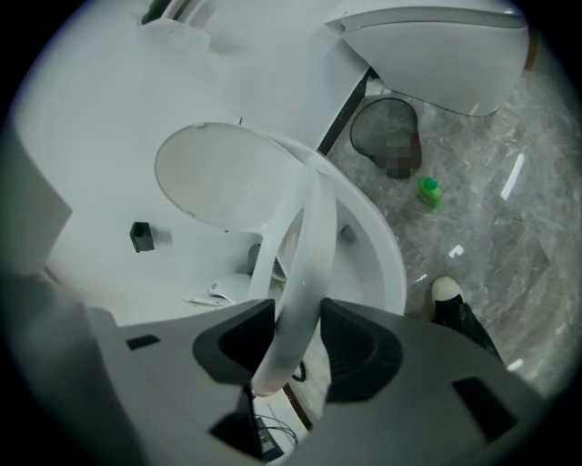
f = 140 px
- What is the distance between the camera and the point at x=398, y=141?
a. 69.1 centimetres
b. 42.3 centimetres
c. 184.0 centimetres
d. 112.8 centimetres
- b
- Say whether the point at x=235, y=172 is located less than 71 centimetres from the camera that shot this.
a. Yes
b. No
- a
- When you look at this photo, can you tell me which of the two, the point at x=196, y=243 or the point at x=174, y=282, is positioned farther away from the camera that took it?
a. the point at x=174, y=282
b. the point at x=196, y=243
- a
- What depth would a depth sensor at the camera report for the point at x=208, y=210?
a. 43.7 centimetres
b. 20.1 centimetres
c. 9.2 centimetres
- a
- What's the depth to the point at x=219, y=218?
a. 46.9 centimetres
b. 96.4 centimetres
- a
